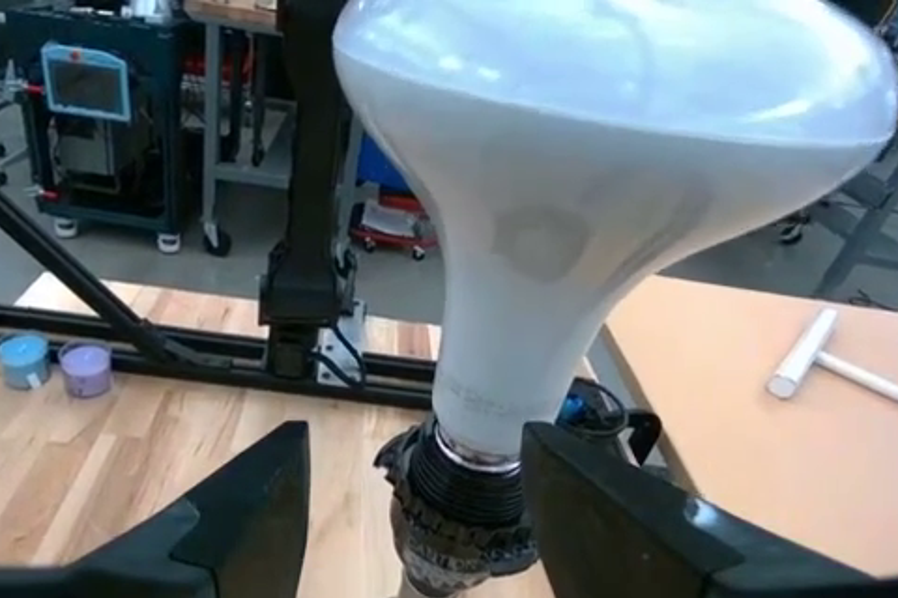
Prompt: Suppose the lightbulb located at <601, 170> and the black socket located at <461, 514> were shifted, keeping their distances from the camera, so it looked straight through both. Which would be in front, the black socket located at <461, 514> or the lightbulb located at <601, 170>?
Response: the lightbulb

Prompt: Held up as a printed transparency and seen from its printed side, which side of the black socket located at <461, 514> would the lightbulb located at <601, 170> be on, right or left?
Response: right

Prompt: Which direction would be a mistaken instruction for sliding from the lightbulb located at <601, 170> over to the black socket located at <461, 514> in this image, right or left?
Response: right

